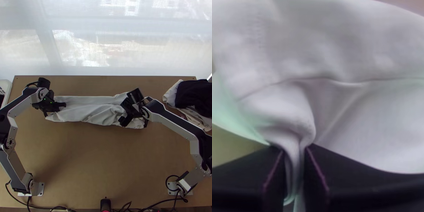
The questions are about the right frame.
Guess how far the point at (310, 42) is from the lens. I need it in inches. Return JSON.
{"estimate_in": 4.6}

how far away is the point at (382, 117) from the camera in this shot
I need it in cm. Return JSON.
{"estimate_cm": 13.4}

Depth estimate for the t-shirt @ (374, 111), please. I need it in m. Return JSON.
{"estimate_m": 0.132}

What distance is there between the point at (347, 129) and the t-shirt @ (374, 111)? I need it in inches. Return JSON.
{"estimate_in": 0.9}

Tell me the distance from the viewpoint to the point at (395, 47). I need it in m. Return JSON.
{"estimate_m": 0.131}

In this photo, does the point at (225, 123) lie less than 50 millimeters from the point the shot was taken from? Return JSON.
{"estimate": false}

